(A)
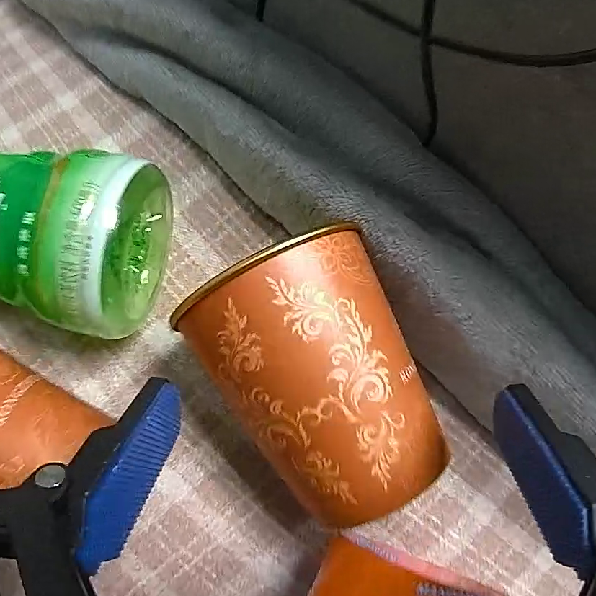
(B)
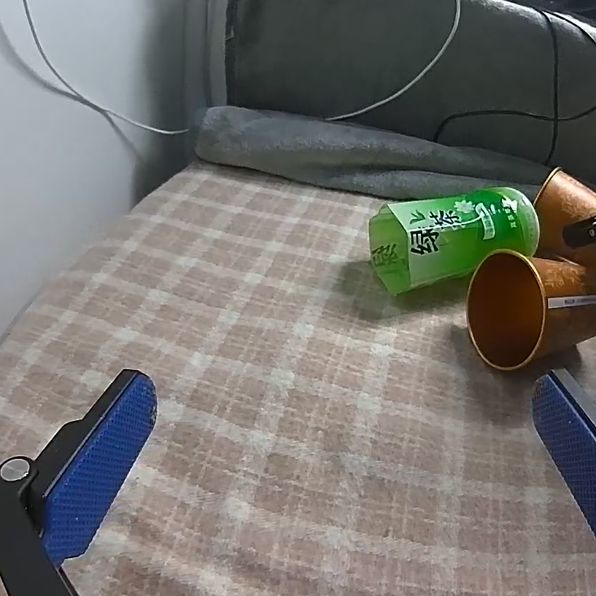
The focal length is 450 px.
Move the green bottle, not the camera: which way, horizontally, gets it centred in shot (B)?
left

